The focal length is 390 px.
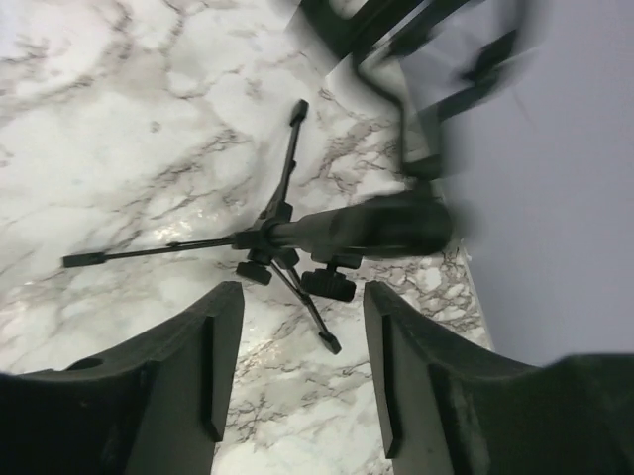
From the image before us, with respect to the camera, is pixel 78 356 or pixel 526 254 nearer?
pixel 78 356

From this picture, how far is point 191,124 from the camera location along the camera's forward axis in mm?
274

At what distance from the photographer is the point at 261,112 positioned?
11.70 inches

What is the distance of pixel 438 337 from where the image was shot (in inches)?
3.47

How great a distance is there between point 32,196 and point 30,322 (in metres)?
0.076

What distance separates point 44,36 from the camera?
236 millimetres

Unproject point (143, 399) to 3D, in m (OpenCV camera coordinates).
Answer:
(-0.032, 0.029, 0.069)

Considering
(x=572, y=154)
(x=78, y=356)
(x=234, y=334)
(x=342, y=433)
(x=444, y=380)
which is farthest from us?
(x=342, y=433)

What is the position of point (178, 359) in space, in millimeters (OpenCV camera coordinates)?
(-31, 27, 86)

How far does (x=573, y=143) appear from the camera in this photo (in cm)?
29.4

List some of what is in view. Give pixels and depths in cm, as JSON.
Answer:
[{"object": "tripod", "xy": [287, 233], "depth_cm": 21.0}]

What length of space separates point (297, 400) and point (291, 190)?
165 millimetres

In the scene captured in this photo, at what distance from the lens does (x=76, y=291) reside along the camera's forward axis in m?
0.241

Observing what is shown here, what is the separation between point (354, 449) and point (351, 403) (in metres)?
0.040

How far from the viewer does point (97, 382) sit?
0.056 metres

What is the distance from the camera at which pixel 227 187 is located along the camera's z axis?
0.934 ft

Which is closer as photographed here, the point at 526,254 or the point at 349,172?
the point at 349,172

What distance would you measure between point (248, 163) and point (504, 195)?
0.778 feet
